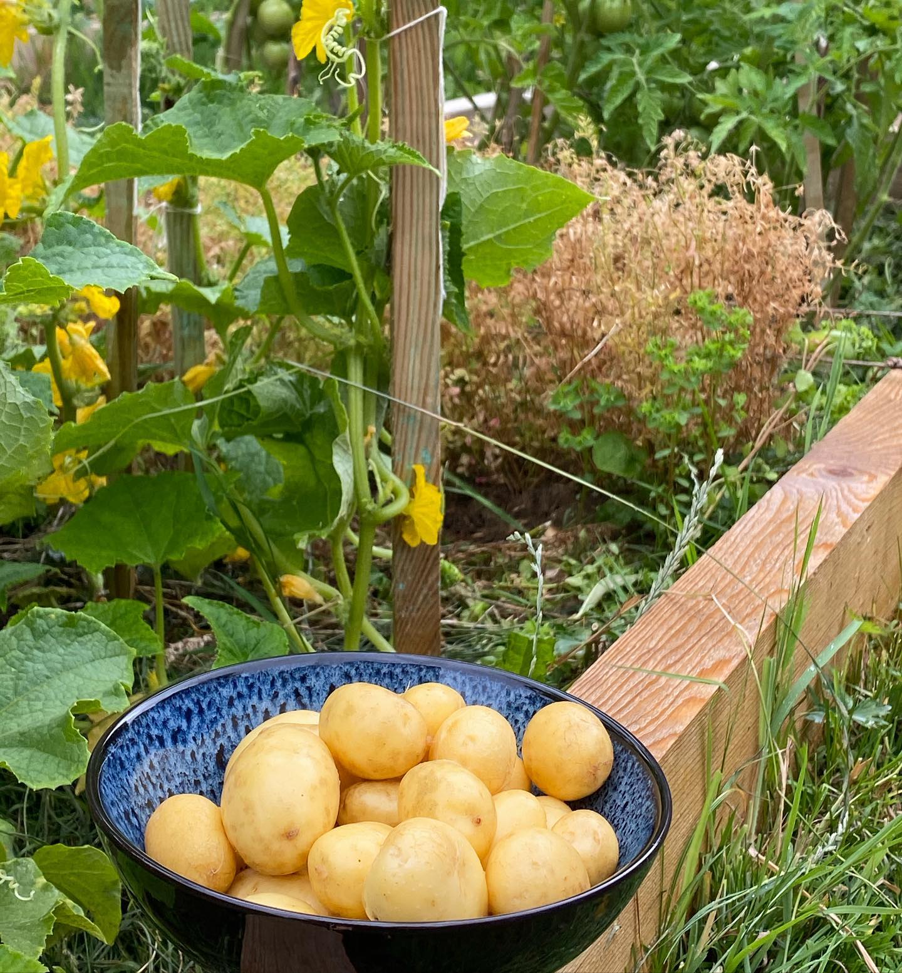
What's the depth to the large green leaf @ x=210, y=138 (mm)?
It's roughly 1033 millimetres from the lens.
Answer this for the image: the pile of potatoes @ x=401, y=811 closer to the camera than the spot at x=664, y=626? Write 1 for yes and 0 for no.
1
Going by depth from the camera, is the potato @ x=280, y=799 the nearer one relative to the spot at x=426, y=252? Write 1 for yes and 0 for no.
1
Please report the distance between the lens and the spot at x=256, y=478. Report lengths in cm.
Roughly 124.4 centimetres from the viewpoint.
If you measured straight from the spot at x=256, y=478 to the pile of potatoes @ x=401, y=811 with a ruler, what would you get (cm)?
Just about 55.6 centimetres.
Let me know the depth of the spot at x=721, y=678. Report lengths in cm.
It's about 103.1 centimetres away.
